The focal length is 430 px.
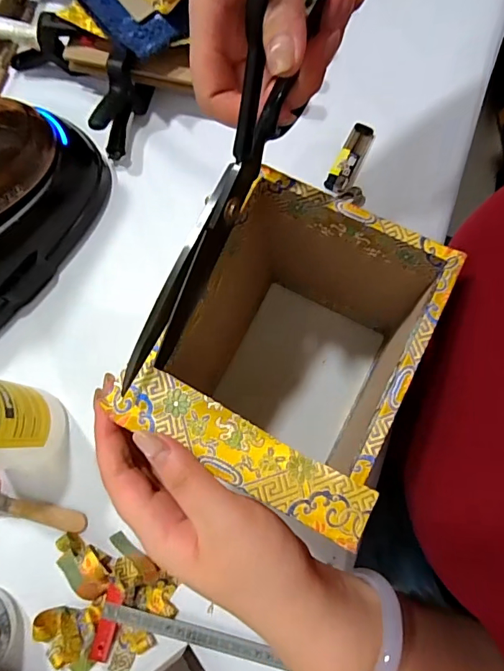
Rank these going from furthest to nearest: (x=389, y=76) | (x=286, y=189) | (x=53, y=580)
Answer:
(x=389, y=76), (x=53, y=580), (x=286, y=189)

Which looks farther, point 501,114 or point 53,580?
point 501,114

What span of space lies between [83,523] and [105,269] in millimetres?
252

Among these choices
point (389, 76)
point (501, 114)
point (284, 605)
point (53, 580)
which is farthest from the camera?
point (501, 114)

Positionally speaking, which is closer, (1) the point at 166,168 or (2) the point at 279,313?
(2) the point at 279,313

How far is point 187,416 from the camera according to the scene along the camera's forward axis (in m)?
0.246

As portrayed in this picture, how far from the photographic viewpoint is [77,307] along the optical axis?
1.501ft

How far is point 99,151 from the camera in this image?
1.605 feet

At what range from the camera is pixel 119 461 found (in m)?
0.245

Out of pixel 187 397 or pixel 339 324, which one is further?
pixel 339 324

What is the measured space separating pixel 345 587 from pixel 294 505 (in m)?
0.077

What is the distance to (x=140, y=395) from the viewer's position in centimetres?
25.1

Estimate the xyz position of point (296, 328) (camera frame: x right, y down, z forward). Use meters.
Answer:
(0.045, -0.006, 0.436)

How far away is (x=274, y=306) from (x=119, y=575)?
278 millimetres

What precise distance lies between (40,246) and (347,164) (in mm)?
327

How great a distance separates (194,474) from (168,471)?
0.043 ft

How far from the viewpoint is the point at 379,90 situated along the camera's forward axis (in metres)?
0.568

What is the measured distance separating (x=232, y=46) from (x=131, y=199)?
0.276 metres

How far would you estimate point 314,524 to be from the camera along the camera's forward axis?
0.736 feet

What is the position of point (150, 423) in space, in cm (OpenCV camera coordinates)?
(-5.6, 5.0, 24.7)

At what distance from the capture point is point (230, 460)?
0.238m

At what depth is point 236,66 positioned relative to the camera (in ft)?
0.840

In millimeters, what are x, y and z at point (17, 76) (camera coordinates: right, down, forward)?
(-263, -291, 529)
